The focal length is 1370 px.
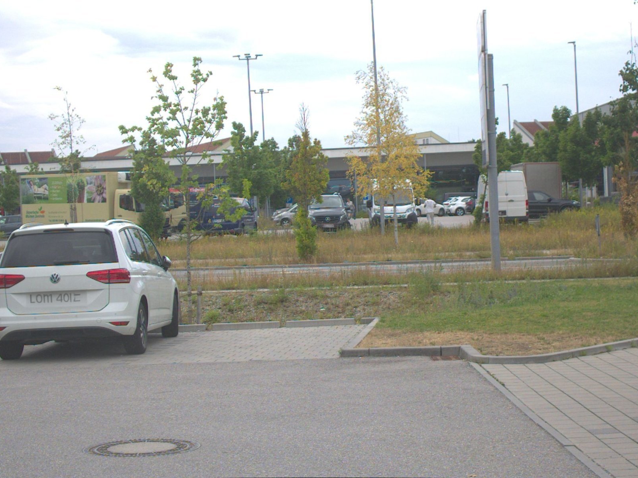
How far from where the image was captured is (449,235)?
5669 cm

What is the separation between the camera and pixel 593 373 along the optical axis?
41.7ft

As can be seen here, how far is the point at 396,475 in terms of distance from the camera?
320 inches

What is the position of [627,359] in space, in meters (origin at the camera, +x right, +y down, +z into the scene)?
(3.09, 1.20, 13.71)

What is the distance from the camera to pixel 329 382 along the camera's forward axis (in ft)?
41.8

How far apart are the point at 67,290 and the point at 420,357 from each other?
4235mm

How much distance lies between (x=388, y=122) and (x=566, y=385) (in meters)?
41.8

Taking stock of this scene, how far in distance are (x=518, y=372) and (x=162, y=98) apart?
514 inches

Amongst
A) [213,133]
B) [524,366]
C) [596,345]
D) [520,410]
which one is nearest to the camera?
[520,410]

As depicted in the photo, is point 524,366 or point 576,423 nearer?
point 576,423

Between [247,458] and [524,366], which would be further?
[524,366]

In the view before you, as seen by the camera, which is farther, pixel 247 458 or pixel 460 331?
pixel 460 331

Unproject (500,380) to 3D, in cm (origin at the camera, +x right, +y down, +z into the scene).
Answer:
(165, 128, 1244)

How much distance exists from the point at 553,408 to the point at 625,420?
817 mm

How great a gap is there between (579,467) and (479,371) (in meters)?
5.04

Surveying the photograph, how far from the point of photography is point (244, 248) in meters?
53.2

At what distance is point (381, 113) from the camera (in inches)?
2116

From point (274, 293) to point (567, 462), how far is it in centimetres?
2011

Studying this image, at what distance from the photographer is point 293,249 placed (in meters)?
52.1

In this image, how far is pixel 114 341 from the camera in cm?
1642

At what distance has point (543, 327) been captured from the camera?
55.0ft

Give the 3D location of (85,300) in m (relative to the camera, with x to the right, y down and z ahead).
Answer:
(-2.74, 0.71, 16.06)

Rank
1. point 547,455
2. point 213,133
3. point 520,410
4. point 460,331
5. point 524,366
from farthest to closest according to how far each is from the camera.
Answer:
point 213,133 > point 460,331 > point 524,366 > point 520,410 > point 547,455
